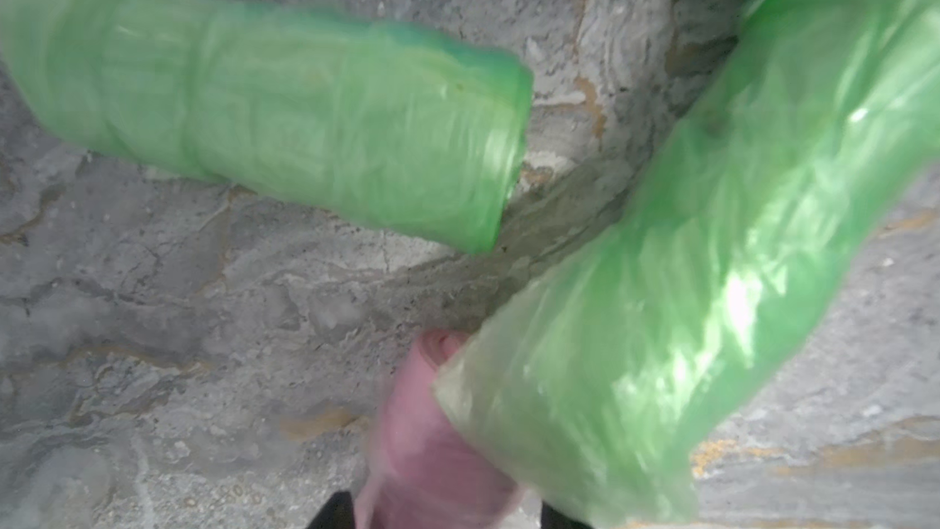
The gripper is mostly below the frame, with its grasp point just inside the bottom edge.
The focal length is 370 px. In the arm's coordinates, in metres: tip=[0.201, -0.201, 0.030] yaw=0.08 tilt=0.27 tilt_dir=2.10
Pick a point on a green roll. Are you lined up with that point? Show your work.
Green roll: at (370, 119)
Where the gripper would land: (459, 457)
Offset right in the picture ≈ -0.012 m
Offset up in the picture ≈ 0.085 m
Picture right, in the arm's axes = (cos(yaw), sin(yaw)) = (cos(0.08), sin(0.08)) = (0.997, 0.080)
Picture up, in the arm's axes = (-sin(yaw), cos(yaw)) = (-0.080, 0.997)
Move = offset right · picture right + offset up · picture up = -0.012 · (0.997, 0.080) + 0.085 · (-0.080, 0.997) = (-0.019, 0.084) m
New position = tip + move = (0.201, -0.201) + (-0.019, 0.084) = (0.182, -0.117) m
Length of the move = √((-0.019)² + 0.084²) = 0.086 m
Lined up (within 0.02 m)? 0.086 ≥ 0.02, so no
